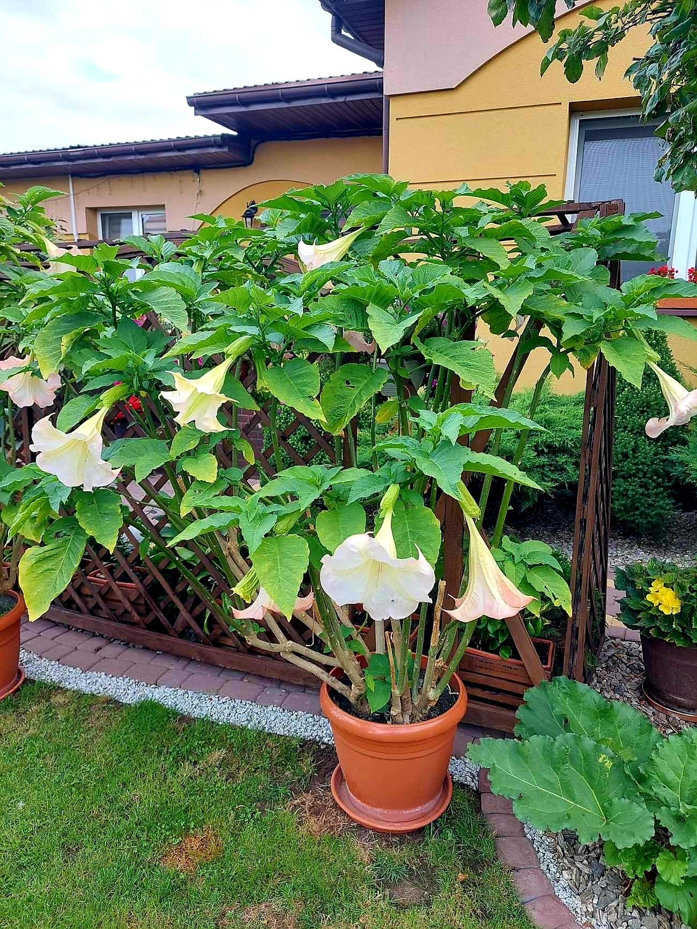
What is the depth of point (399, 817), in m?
1.838
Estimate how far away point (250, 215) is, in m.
6.184
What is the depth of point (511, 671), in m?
2.174
